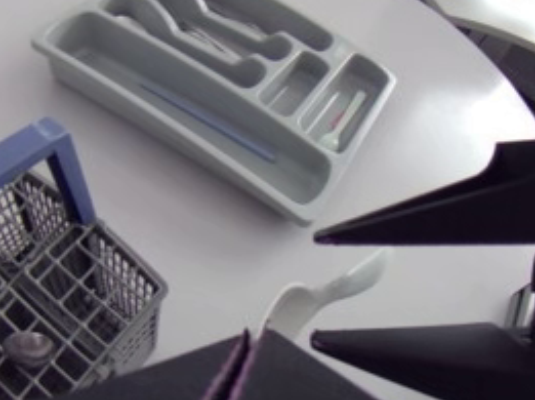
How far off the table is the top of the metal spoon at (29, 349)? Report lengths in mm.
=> 139
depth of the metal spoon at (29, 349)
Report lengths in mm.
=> 205
